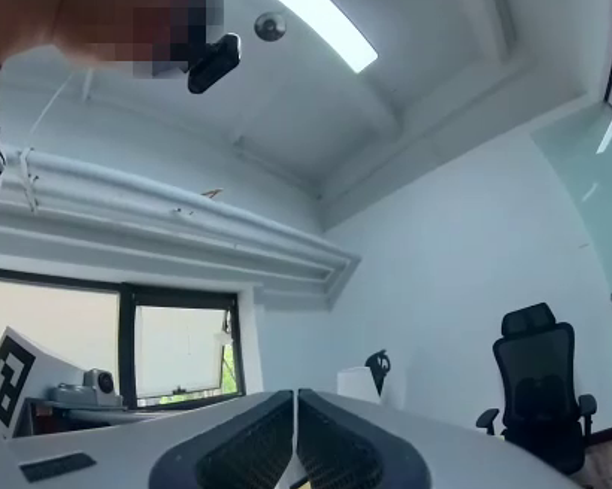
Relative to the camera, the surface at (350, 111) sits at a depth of 224.0 centimetres.
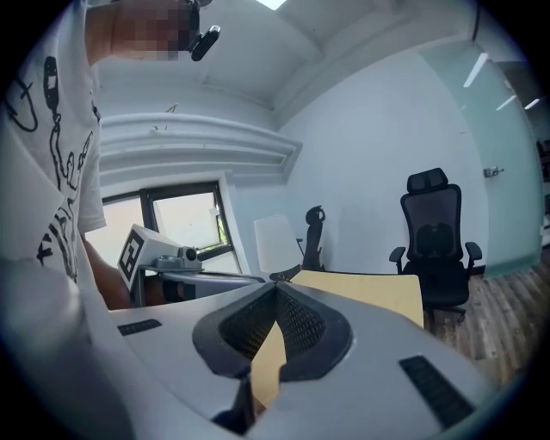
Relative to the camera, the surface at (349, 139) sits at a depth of 122.0 centimetres.
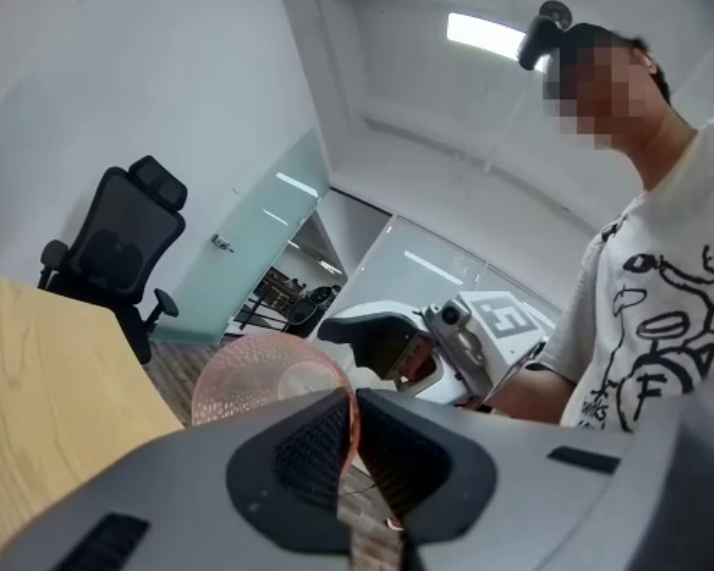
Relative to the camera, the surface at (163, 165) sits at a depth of 93.9 centimetres.
